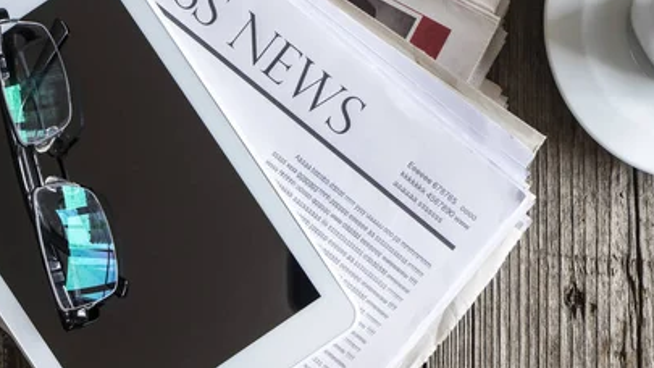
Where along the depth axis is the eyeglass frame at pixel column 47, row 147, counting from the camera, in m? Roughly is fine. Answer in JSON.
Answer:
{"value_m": 0.58}
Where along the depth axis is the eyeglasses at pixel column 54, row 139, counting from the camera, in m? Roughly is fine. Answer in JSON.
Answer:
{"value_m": 0.58}
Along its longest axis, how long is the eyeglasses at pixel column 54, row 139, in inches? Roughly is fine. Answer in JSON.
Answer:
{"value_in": 5}
